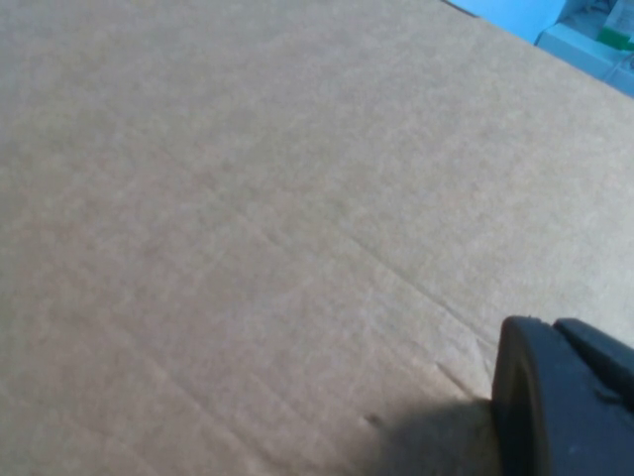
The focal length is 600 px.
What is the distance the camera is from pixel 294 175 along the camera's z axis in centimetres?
14.4

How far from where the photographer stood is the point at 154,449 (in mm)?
96

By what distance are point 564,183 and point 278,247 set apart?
0.083m

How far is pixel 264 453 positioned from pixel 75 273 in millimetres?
50

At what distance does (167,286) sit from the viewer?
11.7cm

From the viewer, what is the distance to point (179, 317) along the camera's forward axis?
0.112 m

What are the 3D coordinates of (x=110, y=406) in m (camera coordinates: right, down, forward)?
(-0.034, 0.027, 0.099)

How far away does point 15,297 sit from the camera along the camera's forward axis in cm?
11.0

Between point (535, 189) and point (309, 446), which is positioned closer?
point (309, 446)

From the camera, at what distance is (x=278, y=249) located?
0.418 ft

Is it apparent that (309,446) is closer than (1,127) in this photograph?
Yes

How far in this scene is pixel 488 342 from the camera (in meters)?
0.121

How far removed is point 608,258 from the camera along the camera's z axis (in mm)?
145

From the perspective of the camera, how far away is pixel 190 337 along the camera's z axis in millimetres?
110

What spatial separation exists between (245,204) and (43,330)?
0.049 metres

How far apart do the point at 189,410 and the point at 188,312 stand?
0.019 meters

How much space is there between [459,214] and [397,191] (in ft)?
0.051

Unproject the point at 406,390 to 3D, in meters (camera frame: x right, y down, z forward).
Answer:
(0.016, 0.027, 0.110)

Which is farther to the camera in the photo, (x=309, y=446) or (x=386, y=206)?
(x=386, y=206)

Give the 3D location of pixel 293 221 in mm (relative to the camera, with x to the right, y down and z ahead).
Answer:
(-6, -5, 134)

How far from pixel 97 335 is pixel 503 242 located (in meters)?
0.091
